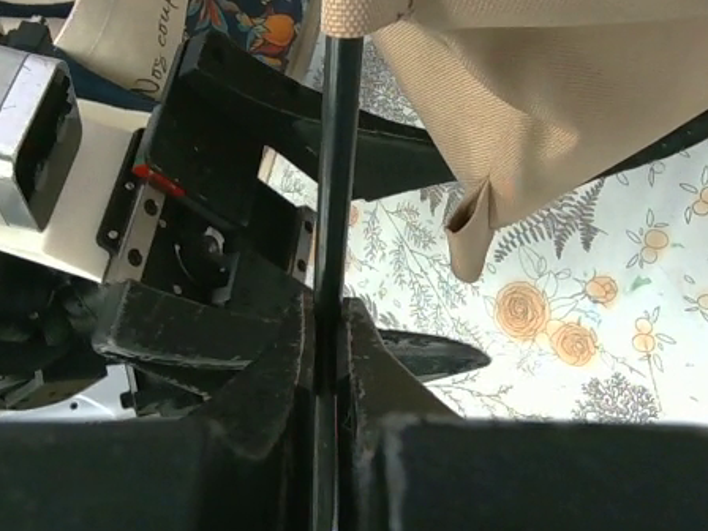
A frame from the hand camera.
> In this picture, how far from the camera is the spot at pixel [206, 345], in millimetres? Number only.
188
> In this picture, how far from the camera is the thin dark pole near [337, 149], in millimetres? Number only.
103
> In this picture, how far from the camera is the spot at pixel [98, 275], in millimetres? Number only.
194
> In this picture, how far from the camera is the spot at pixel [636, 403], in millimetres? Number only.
374
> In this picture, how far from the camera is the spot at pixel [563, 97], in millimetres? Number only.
157
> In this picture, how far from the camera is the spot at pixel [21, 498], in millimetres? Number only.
31
